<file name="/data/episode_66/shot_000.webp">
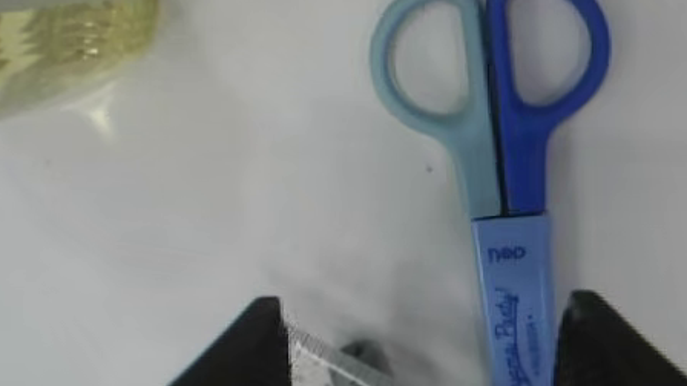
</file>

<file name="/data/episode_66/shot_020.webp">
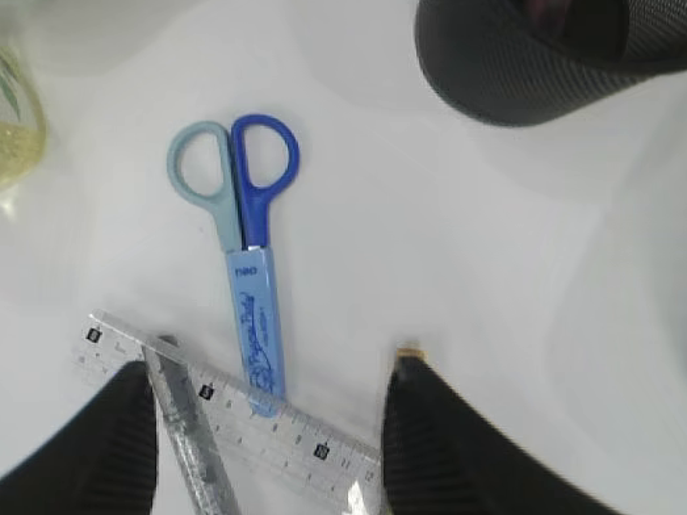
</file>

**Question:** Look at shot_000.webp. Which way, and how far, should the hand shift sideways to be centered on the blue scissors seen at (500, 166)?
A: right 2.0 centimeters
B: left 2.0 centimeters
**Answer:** A

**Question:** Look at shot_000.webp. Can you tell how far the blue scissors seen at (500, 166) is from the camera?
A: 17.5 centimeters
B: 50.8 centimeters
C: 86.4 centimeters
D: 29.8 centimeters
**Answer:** A

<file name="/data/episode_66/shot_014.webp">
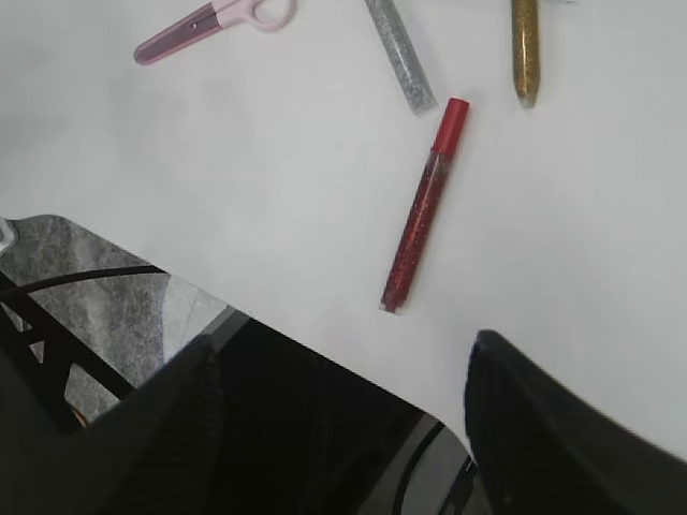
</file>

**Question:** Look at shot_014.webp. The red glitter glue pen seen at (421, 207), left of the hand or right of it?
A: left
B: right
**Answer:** B

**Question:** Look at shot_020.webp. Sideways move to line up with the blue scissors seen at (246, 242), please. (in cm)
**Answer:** left 0.6 centimeters

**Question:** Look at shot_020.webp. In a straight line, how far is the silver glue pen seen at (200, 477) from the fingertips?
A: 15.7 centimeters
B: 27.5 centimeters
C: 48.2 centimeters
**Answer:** A

